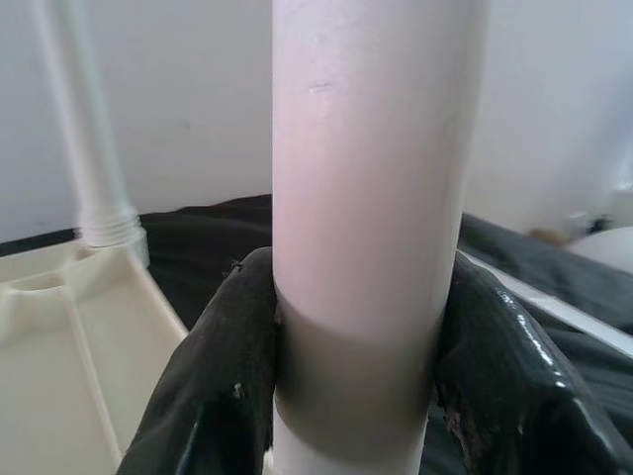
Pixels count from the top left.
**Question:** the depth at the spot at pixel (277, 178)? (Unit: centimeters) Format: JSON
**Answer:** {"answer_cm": 7.1}

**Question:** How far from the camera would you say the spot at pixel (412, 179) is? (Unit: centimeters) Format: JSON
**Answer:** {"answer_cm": 6.2}

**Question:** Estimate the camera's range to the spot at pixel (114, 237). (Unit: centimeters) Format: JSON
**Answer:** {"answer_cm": 36.4}

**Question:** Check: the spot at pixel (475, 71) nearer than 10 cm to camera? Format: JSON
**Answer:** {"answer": true}

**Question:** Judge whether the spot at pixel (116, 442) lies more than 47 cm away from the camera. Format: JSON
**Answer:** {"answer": false}

